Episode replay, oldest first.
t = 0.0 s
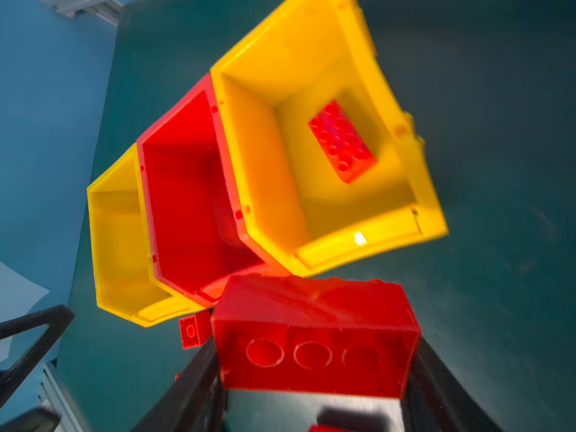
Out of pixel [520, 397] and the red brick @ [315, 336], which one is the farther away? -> Pixel [520, 397]
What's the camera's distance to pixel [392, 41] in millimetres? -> 196 mm
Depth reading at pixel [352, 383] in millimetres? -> 75 mm
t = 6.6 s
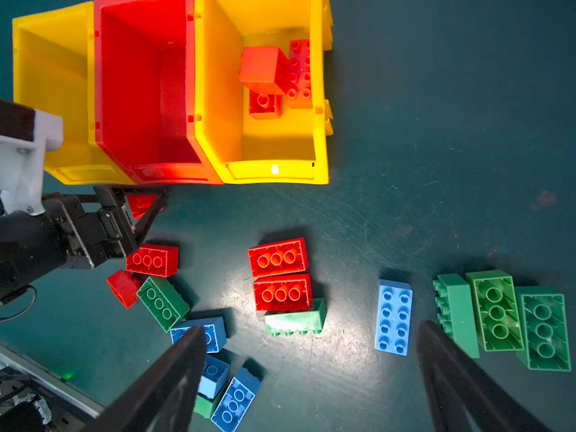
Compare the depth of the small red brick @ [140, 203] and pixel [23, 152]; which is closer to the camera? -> Pixel [23, 152]
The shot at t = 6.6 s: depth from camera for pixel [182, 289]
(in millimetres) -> 342 mm
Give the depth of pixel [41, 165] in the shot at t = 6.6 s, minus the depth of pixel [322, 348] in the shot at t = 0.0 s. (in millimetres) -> 145 mm
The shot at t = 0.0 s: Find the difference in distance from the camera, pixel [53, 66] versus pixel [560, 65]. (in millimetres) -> 302 mm
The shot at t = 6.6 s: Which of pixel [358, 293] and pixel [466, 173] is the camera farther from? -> Pixel [358, 293]
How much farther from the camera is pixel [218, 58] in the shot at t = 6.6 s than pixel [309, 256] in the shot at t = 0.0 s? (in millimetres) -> 52 mm
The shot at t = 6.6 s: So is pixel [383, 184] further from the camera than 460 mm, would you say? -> No
